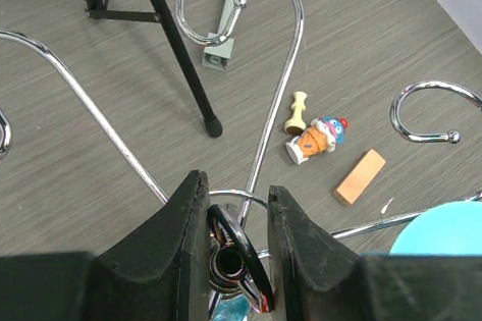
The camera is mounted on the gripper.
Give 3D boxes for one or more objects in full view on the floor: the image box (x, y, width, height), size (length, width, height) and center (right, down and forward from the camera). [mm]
- clown toy figurine: [286, 116, 61, 49]; [79, 37, 37]; [90, -24, 519] mm

